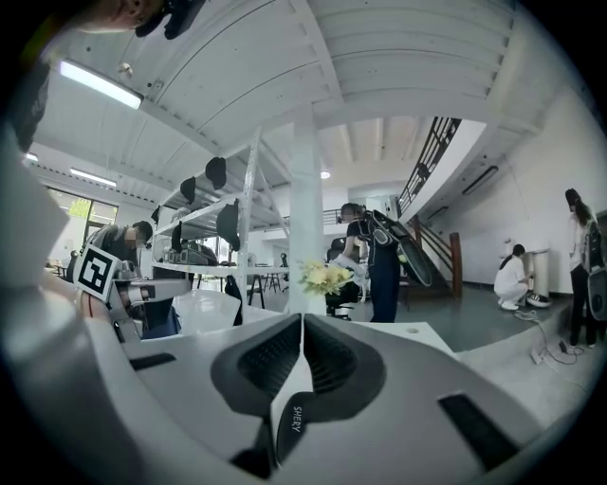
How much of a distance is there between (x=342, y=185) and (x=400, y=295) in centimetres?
506.5

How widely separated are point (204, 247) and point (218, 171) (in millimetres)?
872

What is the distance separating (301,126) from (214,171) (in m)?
1.024

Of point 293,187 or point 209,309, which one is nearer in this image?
point 209,309

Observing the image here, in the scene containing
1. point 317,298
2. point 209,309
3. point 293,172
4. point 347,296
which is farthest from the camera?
point 347,296

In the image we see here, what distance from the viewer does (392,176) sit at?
5.164m

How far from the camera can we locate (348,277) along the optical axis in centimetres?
51.3

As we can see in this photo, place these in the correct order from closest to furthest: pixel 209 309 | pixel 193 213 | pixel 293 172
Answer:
pixel 209 309 → pixel 193 213 → pixel 293 172

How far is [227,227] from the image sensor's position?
2.144 ft

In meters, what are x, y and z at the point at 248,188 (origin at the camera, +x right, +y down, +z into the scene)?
(-0.325, -0.309, 0.733)

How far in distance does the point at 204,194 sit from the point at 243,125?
110.7 cm

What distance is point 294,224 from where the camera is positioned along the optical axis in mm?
1112

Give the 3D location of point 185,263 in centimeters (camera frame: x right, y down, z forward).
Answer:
(-118.7, 19.0, 115.0)

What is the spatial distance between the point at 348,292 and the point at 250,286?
116.9 centimetres

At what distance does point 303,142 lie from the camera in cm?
119.5

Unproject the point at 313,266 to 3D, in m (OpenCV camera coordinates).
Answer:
(0.027, 0.088, 0.558)

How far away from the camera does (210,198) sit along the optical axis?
4.820 feet

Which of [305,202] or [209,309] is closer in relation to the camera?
[209,309]

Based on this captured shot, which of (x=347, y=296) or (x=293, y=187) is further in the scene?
(x=347, y=296)

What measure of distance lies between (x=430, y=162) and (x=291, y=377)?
16.778 ft

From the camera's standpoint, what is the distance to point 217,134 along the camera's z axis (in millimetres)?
1579

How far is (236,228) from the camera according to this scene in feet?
2.148

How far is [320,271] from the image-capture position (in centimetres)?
52.1
